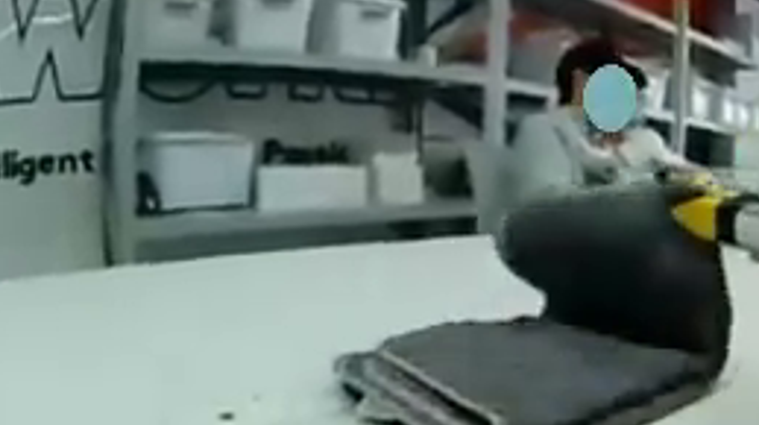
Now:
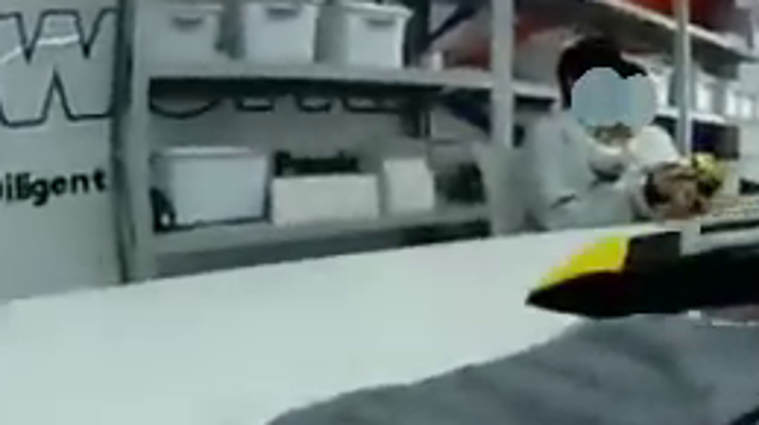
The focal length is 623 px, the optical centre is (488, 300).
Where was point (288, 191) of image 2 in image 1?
[276, 180]
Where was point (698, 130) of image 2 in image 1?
[693, 136]
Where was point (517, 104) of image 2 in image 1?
[509, 101]
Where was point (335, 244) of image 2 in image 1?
[323, 235]
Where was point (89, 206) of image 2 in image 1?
[76, 187]
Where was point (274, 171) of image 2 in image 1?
[262, 159]
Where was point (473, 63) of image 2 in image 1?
[468, 58]
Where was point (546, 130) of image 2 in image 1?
[538, 129]
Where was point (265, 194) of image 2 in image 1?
[252, 182]
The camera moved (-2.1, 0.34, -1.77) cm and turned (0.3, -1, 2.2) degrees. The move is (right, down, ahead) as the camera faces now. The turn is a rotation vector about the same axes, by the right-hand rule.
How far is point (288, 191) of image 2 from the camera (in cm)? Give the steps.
Match in image 1: (276, 180)
Lens distortion: too large to triangulate
Estimated depth ≈ 224.3 cm
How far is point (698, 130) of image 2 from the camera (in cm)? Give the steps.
Match in image 1: (693, 136)
Lens distortion: too large to triangulate
Estimated depth ≈ 476.6 cm
